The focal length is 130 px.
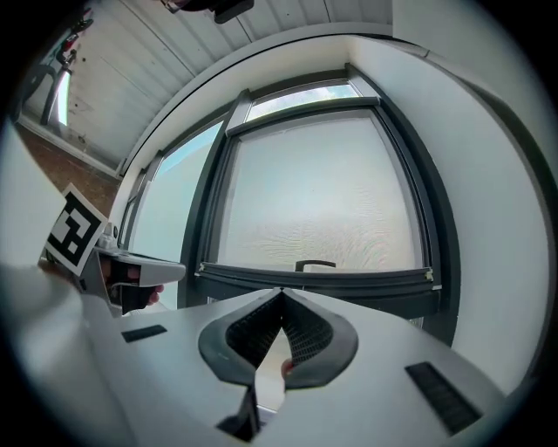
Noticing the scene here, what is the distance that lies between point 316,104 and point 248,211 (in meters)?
0.616

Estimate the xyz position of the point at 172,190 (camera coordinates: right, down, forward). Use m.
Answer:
(-0.931, -0.284, 0.915)

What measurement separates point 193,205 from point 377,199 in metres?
0.768

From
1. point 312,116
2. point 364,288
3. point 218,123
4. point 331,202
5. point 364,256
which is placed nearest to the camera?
point 364,288

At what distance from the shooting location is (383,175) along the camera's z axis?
0.412 metres

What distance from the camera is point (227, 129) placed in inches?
26.80

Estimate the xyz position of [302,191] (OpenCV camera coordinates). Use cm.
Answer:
(8.1, -12.8, 50.6)

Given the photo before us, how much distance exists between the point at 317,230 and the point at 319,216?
5.1 cm

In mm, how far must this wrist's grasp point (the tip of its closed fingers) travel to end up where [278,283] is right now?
295

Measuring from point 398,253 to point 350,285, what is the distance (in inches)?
7.94

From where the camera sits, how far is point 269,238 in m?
0.494

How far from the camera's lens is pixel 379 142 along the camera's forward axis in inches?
17.65

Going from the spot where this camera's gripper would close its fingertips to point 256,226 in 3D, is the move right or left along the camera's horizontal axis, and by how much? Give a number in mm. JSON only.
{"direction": "left", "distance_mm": 94}

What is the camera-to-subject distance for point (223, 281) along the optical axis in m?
0.433

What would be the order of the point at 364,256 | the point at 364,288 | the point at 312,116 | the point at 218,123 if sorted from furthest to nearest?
the point at 218,123 → the point at 312,116 → the point at 364,256 → the point at 364,288

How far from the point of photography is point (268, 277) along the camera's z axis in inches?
15.45

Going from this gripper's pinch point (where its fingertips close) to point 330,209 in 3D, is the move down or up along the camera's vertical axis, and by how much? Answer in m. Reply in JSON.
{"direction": "up", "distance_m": 0.106}

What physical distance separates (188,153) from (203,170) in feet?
2.542

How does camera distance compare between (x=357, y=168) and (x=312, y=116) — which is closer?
(x=357, y=168)

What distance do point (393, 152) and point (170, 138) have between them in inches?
94.48

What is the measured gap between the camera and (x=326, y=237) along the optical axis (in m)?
0.427

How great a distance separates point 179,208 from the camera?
2.566ft

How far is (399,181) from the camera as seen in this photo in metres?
0.374

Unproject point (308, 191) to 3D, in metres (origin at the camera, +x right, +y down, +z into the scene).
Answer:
(0.104, -0.126, 0.497)

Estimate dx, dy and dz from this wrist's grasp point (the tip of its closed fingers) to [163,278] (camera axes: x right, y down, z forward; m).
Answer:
(-0.143, 0.017, 0.021)

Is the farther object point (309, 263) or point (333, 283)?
point (309, 263)
